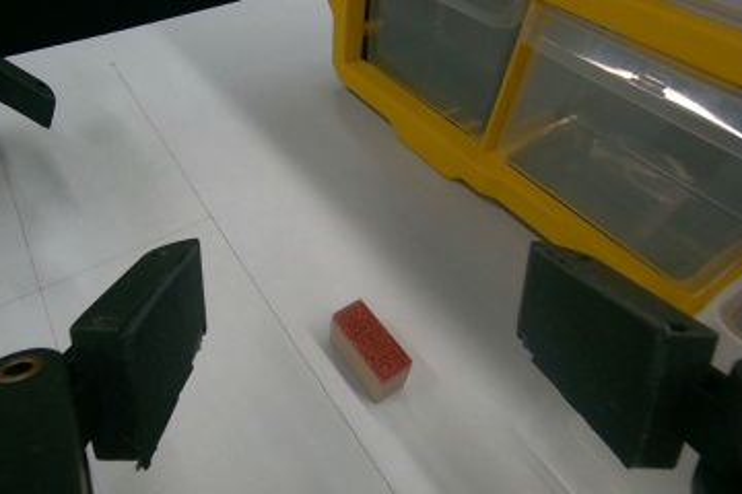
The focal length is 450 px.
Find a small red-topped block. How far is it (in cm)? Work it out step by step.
Position in the image: (365, 344)
Edges: (340, 309), (398, 387)
Size in pixels = sqrt((398 - 340)^2 + (387 - 309)^2) = 97 px
True size: about 3.9 cm
Distance from the camera = focal length * true size / size in pixels = 450 * 3.9 / 97 = 18.1 cm
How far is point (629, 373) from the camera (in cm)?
7.2
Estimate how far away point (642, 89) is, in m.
0.163
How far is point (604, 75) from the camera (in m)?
0.171
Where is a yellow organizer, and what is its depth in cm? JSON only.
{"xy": [580, 108], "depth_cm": 19.5}
